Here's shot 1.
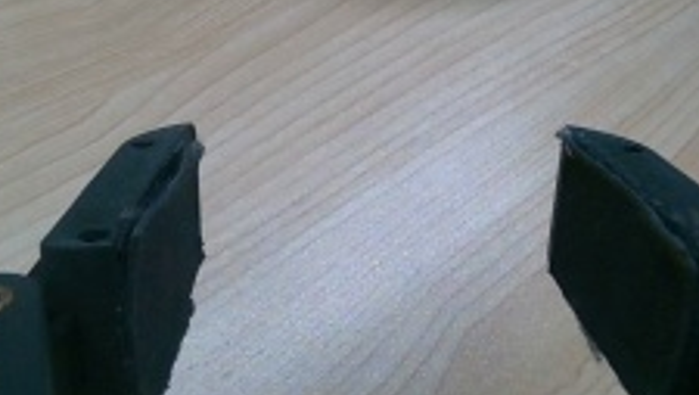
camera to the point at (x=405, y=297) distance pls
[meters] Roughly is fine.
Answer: Approximately 0.16 metres.
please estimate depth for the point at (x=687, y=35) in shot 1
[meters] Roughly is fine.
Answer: Approximately 0.22 metres.
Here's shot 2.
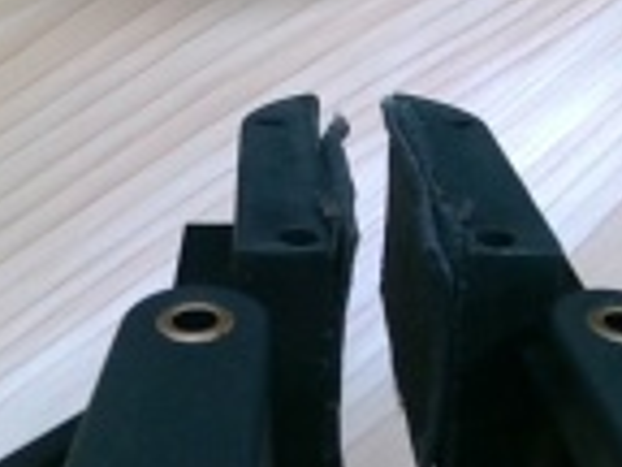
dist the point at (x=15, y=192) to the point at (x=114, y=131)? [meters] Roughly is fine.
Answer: Approximately 0.02 metres.
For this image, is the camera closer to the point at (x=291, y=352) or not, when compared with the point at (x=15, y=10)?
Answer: Yes.
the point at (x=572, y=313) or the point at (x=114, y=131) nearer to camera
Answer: The point at (x=572, y=313).
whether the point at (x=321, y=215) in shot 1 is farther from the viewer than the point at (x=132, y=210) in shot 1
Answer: Yes.
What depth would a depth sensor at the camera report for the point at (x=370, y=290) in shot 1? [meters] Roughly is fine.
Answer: Approximately 0.16 metres.
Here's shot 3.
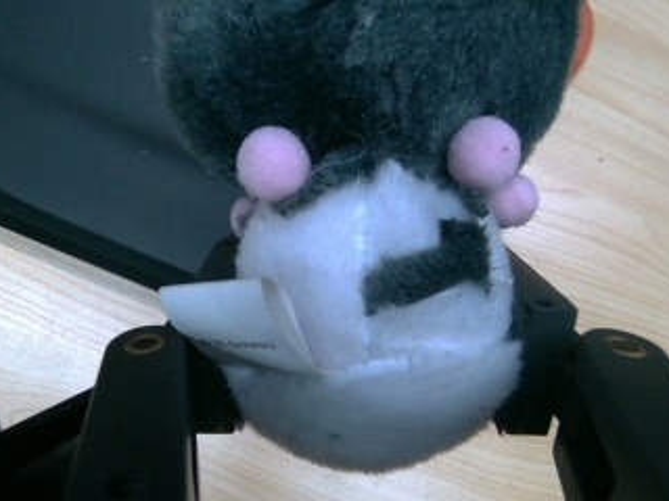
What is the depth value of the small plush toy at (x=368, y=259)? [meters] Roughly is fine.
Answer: Approximately 0.06 metres.
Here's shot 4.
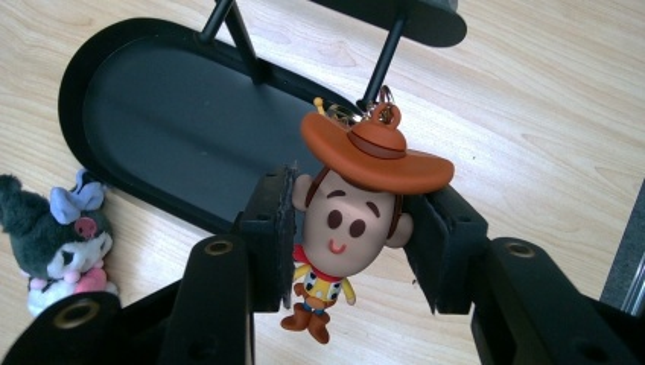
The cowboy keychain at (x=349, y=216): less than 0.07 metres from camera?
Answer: No.
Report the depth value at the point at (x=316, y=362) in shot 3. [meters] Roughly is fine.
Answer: Approximately 0.06 metres.
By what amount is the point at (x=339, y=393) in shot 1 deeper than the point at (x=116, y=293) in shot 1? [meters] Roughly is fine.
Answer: Approximately 0.08 metres.
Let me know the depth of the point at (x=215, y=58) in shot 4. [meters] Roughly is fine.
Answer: Approximately 0.31 metres.
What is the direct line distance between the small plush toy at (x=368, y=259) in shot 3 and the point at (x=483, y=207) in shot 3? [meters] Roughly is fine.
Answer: Approximately 0.02 metres.
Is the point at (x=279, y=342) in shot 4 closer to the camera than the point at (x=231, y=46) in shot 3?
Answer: No.
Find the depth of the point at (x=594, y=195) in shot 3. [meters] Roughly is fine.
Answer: Approximately 0.27 metres.
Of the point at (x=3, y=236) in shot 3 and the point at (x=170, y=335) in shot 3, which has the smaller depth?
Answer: The point at (x=170, y=335) in shot 3.
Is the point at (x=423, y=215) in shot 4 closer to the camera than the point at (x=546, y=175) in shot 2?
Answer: Yes.
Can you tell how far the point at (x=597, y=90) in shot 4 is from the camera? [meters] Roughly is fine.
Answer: Approximately 0.32 metres.
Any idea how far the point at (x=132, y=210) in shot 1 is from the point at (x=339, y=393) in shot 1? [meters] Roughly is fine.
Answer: Approximately 0.09 metres.
